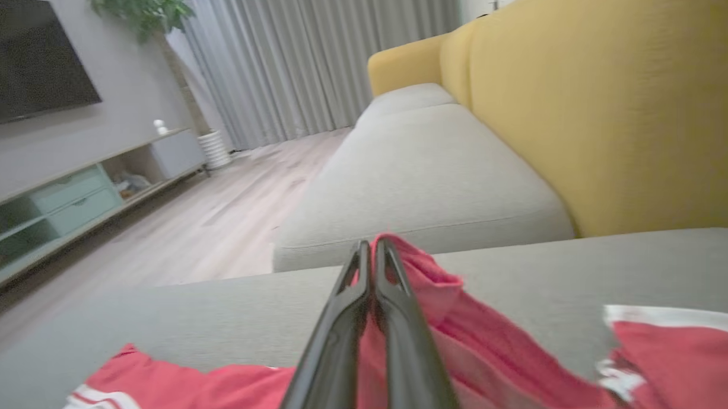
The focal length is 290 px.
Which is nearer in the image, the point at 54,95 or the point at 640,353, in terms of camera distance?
the point at 640,353

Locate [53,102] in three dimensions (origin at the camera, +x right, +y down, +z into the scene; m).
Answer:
(-2.064, -0.685, 1.928)

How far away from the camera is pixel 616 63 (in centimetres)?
36.2

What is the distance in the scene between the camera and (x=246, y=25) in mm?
3292

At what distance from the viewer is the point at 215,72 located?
353.0 centimetres

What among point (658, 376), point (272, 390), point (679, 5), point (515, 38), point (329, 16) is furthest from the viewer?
point (329, 16)

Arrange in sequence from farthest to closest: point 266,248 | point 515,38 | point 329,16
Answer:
1. point 329,16
2. point 266,248
3. point 515,38

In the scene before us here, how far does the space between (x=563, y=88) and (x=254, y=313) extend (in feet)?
1.900

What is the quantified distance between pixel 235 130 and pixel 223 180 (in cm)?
139.5

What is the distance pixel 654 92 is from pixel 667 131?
0.051 m

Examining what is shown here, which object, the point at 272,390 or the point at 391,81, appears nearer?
the point at 272,390

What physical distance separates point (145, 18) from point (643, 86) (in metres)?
3.554

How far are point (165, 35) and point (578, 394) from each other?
372.9 centimetres

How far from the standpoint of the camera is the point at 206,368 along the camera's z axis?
0.857 ft

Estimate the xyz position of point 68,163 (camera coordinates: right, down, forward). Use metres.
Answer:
(-2.057, -0.286, 2.016)

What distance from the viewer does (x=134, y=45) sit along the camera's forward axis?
273.2 cm

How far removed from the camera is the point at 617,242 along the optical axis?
313 millimetres

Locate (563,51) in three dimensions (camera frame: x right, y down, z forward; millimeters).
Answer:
(328, -252, 484)

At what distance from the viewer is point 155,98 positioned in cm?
284.7

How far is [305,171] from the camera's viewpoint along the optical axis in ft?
7.436

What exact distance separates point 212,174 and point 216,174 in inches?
3.79

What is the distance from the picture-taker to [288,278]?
387 mm

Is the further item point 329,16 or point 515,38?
point 329,16
